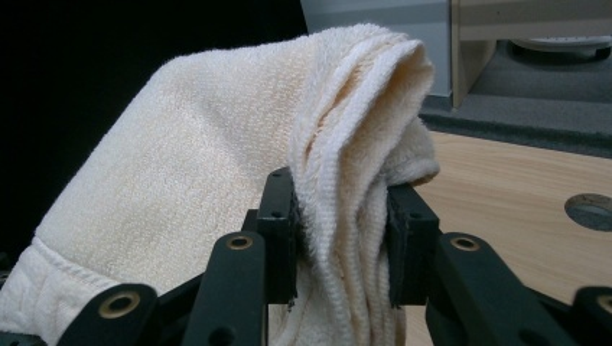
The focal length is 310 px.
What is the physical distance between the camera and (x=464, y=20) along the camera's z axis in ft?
3.931

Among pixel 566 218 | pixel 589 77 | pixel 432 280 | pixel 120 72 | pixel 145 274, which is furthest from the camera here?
pixel 589 77

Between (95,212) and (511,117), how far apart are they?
1.512m

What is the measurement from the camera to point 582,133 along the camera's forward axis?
1116 mm

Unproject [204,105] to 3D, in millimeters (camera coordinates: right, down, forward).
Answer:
(-41, -27, 128)

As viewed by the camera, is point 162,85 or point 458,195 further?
point 458,195

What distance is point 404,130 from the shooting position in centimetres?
8.4

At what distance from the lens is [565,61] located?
4.740 feet

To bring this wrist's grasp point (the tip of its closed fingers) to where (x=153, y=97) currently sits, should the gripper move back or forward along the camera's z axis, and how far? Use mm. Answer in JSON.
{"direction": "forward", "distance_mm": 36}

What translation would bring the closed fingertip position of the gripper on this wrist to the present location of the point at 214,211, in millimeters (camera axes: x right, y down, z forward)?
(-42, 8, 2)

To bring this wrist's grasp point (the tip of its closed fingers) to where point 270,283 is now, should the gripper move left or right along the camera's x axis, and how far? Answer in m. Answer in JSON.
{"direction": "left", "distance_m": 0.017}

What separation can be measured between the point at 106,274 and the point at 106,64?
1.010m

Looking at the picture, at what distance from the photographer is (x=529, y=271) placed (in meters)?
0.288

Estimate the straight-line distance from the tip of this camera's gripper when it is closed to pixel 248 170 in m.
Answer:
0.030

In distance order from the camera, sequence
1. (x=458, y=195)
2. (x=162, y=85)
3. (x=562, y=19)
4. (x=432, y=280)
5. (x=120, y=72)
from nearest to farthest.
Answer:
(x=432, y=280) → (x=162, y=85) → (x=458, y=195) → (x=120, y=72) → (x=562, y=19)

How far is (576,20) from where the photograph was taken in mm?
1011

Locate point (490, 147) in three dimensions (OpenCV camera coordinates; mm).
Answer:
(247, -33, 417)

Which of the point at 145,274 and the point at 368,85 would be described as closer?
the point at 368,85

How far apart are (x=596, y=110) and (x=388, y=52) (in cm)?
154.9

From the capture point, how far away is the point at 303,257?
0.085m

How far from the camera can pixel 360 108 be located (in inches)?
2.95

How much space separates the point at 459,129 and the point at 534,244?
47.94 inches

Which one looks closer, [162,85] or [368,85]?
[368,85]

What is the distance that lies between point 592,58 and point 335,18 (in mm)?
1164

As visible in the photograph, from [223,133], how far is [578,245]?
345mm

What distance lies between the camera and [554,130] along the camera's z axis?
1.164 metres

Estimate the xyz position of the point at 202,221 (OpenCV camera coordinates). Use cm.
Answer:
(-3.8, 1.8, 11.5)
